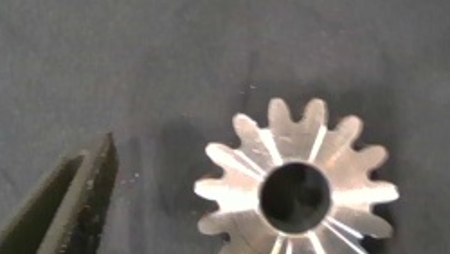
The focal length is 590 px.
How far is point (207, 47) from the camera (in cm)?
14.4
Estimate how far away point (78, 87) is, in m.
0.145
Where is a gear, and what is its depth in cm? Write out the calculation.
Position in the image: (308, 233)
Endpoints: (206, 199), (396, 199)
Span in pixels = 396 − 206 = 190 px
Physical span ≈ 4.0 cm
Distance = focal length × physical span ÷ span in pixels = 590 × 4.0 ÷ 190 = 12.4 cm
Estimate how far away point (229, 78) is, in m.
0.144
